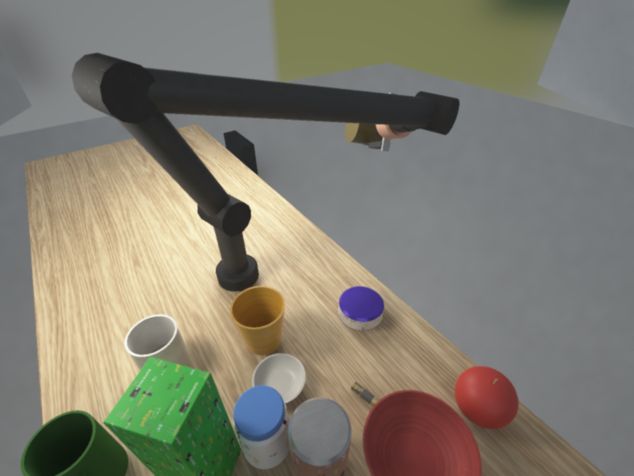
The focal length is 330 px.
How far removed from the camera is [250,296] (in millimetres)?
581

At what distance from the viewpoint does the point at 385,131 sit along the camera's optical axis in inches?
29.75

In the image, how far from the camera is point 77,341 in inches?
23.78

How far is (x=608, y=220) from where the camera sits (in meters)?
2.24

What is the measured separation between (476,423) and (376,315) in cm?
21.5

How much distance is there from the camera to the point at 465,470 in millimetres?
428

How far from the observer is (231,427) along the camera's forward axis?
0.41 m

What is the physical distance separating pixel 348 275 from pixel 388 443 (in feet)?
1.09

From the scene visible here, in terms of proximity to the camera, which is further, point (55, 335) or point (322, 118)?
point (55, 335)

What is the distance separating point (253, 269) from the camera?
695 mm

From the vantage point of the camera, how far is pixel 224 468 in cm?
41.6

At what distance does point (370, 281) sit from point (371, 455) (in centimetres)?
33.9

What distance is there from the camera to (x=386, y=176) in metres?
2.72

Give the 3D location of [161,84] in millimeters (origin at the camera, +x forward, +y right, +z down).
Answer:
(399, -186, -183)

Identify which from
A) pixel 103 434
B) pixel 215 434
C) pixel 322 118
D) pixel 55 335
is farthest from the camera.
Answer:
pixel 55 335

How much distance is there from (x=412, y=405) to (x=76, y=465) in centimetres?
42.1

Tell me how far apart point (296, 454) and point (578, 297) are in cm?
194.3

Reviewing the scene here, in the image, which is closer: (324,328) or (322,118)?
(322,118)

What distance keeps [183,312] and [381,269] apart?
1.40 metres

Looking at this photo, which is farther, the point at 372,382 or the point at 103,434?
the point at 372,382

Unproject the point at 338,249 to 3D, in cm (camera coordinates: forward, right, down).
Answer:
(79.4, 5.0, 2.7)

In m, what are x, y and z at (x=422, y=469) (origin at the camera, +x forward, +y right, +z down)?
(0.446, 0.141, 0.308)

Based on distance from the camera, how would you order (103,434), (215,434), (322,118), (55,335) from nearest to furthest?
(215,434) → (103,434) → (322,118) → (55,335)
